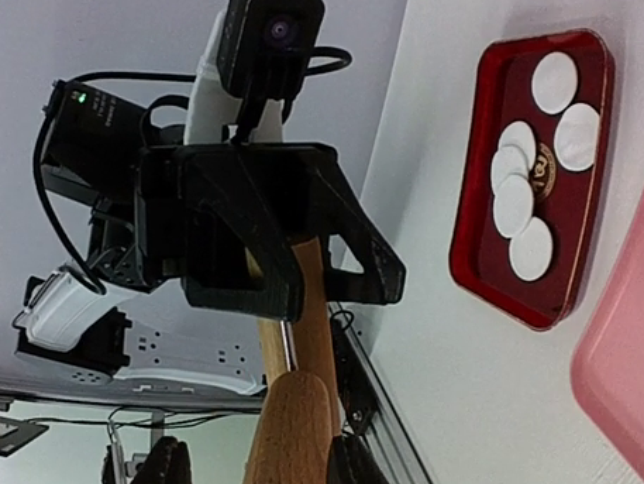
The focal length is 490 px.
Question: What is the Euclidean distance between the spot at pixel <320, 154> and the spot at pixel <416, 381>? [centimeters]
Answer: ~41.9cm

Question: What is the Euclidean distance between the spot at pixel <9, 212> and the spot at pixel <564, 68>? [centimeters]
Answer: ~74.3cm

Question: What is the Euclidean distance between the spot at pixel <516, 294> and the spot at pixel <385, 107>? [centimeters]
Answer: ~38.4cm

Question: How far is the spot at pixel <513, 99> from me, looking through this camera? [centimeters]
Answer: ~43.1cm

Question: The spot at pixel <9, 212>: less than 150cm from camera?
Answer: Yes

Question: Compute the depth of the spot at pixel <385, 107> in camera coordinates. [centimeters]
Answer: ~70.0cm

